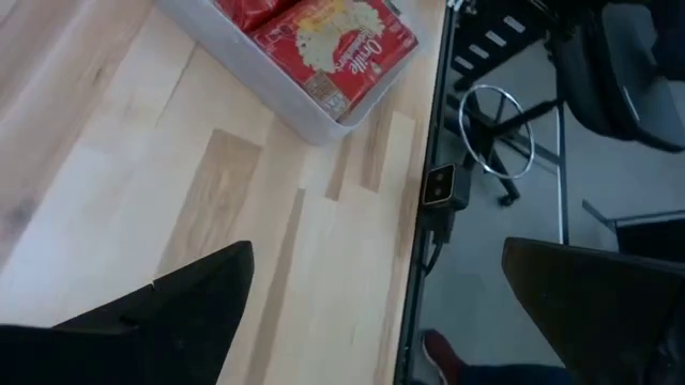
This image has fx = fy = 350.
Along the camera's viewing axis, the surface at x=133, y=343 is 60 millimeters out.
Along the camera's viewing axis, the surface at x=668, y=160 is 2714 millimeters out.
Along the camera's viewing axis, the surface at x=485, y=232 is 1624 millimeters out.
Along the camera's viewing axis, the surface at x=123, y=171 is 272 millimeters out.
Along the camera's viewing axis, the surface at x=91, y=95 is 277 millimeters out.
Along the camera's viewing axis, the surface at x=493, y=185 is 1750 millimeters out.
